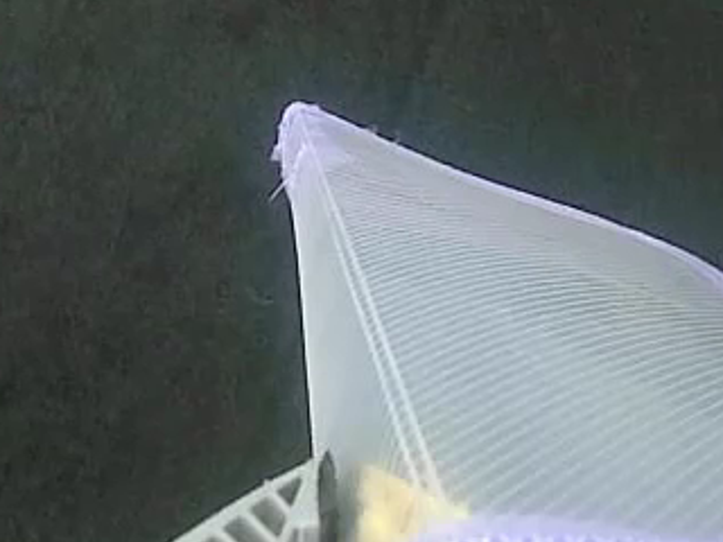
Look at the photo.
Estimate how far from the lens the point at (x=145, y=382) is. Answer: 28.3 cm
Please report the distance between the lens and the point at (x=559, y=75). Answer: 31.2 cm
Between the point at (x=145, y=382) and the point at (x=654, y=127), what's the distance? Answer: 16.8 cm
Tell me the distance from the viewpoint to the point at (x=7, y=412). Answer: 27.8 cm
